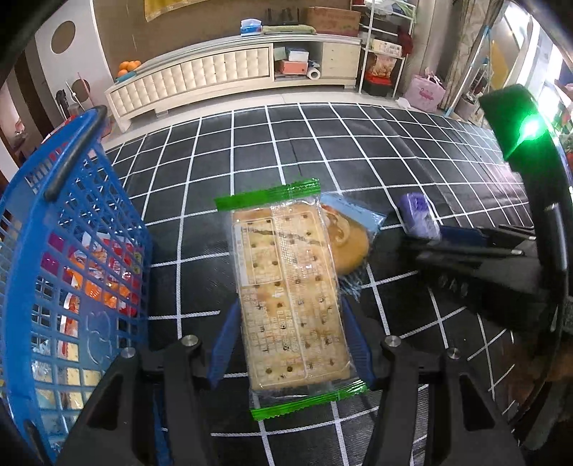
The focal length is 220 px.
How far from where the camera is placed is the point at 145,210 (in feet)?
0.605

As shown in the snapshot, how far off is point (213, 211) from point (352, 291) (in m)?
0.130

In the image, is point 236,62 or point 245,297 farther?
point 236,62

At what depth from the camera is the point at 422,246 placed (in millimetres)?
148

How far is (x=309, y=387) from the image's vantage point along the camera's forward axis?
0.088 meters

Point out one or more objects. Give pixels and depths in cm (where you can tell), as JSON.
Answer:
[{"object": "gum box", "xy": [417, 215], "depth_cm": 15.9}, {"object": "blue basket", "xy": [53, 251]}]

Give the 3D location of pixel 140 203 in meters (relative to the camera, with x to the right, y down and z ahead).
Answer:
(-0.155, -0.038, 0.189)

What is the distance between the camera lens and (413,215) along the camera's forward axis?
6.24 inches

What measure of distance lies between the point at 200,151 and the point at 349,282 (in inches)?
8.34

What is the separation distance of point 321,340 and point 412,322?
0.278 ft

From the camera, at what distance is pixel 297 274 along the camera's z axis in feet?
0.355

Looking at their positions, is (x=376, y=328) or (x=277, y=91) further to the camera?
(x=277, y=91)

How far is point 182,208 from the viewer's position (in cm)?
18.4

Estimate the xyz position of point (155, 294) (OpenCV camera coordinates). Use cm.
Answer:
(-10.4, 4.1, 14.4)

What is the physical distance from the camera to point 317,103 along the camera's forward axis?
28.7cm

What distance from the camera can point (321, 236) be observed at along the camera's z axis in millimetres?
118

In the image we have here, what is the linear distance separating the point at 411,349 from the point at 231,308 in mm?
78

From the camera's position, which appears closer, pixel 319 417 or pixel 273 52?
pixel 319 417
